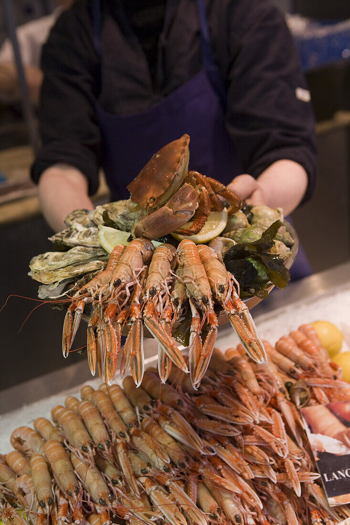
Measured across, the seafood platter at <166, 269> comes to 31.0 cm.
